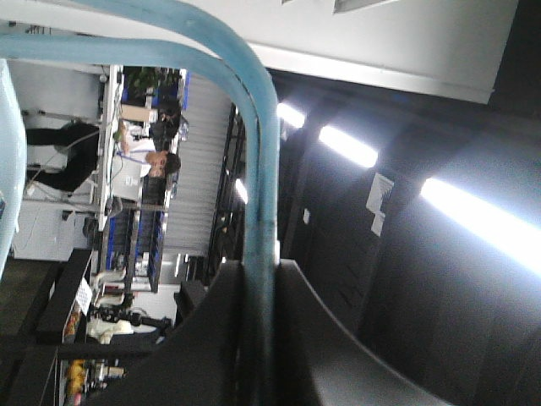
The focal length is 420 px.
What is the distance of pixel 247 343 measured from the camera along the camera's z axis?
9.5 centimetres

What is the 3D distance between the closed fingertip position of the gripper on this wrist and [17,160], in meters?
0.193

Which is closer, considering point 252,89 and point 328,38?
point 252,89

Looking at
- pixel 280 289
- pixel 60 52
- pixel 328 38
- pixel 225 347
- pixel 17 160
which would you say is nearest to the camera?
pixel 225 347

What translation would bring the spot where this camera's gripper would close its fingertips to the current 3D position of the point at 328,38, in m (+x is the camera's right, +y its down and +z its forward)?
(0.299, -0.681, 1.747)

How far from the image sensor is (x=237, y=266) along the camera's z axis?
0.335ft

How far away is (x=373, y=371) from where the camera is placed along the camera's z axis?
6.9 cm

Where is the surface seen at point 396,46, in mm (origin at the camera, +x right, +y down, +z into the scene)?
(622, -636, 1942)

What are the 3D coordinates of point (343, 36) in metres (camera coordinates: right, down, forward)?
(0.369, -0.662, 1.881)

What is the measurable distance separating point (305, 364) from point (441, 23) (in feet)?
7.236

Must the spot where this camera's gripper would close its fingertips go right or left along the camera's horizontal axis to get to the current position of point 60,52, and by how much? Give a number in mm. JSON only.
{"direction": "left", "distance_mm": 66}

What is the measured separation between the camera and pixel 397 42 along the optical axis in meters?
1.944

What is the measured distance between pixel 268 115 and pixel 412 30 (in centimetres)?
208.3

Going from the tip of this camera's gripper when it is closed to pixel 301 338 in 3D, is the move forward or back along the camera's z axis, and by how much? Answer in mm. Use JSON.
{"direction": "back", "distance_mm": 51}

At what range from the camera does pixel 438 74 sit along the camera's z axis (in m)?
2.025

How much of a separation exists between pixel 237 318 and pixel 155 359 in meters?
0.017

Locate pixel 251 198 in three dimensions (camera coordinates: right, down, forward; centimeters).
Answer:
(-0.3, 0.4, 11.1)

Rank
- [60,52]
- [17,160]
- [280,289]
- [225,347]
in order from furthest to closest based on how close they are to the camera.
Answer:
[17,160] > [60,52] > [280,289] > [225,347]

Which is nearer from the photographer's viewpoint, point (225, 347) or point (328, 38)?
point (225, 347)

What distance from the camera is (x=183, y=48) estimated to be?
121mm

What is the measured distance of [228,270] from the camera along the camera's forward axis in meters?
0.099

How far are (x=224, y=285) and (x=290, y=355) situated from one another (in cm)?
2.4

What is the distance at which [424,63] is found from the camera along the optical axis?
199.3 centimetres

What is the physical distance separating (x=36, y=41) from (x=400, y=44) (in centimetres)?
203.4

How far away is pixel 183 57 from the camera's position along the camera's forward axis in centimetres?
12.2

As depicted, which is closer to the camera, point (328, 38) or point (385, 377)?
point (385, 377)
